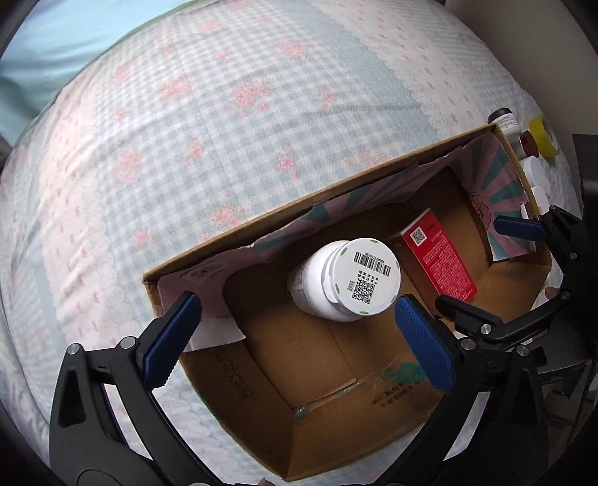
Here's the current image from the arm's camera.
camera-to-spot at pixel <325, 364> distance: 19.3 cm
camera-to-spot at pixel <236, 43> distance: 24.7 cm
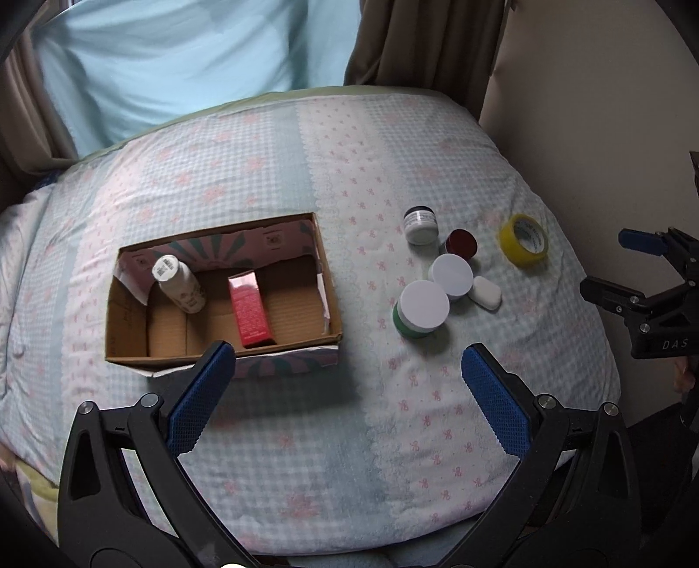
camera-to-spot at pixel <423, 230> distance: 40.4 cm
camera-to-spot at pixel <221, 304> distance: 37.2 cm
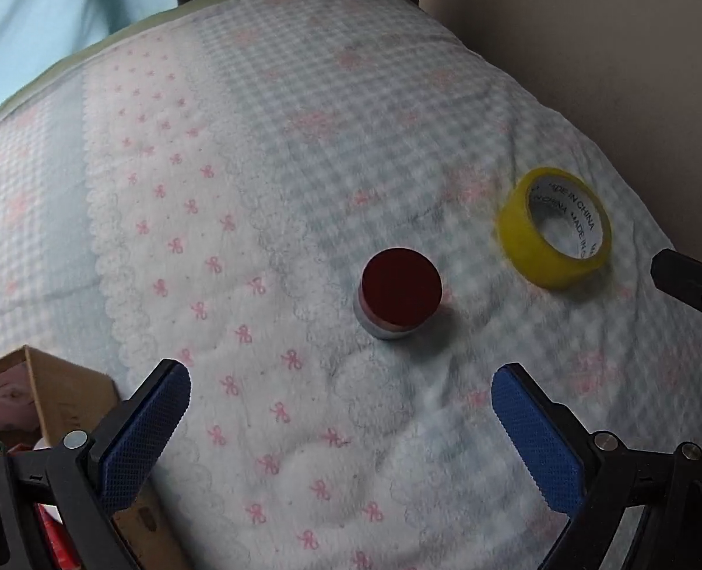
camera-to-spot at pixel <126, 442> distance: 6.9 cm
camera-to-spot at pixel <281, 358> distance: 24.3 cm
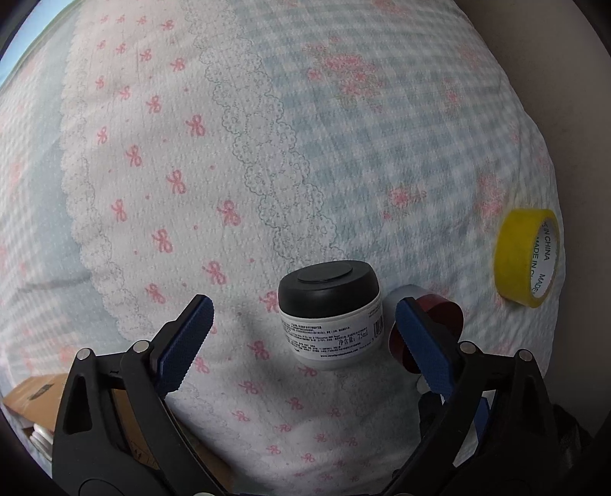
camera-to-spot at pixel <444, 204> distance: 15.1 cm
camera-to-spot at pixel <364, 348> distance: 10.1 cm
